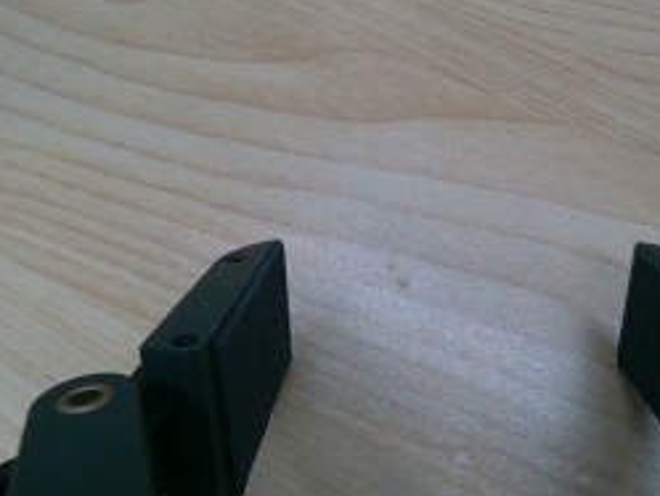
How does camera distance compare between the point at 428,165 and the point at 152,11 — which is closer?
the point at 428,165

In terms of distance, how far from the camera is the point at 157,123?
14.1 cm

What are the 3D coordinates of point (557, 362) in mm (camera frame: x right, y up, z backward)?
(42, -21, -101)

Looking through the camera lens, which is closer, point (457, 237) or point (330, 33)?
point (457, 237)

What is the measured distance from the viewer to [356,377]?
0.104 m

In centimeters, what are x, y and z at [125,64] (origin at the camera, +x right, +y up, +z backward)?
(-5.0, 4.5, -15.2)

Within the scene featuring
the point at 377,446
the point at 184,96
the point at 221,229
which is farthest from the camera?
the point at 184,96

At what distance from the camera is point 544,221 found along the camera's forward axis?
11.6cm

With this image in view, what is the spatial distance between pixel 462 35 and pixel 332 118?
0.138 ft

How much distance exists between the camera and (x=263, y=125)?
137 mm

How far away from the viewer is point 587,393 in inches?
3.84

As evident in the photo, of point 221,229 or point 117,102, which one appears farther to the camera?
point 117,102

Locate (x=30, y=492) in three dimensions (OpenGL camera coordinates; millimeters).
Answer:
(-27, -22, -56)

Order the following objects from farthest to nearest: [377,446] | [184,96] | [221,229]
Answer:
1. [184,96]
2. [221,229]
3. [377,446]

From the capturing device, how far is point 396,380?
0.339 feet

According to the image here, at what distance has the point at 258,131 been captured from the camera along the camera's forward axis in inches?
5.39

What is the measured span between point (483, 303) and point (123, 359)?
68mm

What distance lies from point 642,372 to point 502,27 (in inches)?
3.80

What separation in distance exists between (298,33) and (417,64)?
1.29 inches

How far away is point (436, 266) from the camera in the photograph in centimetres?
11.4

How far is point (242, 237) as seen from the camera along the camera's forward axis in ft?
0.402

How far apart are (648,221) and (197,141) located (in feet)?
0.331
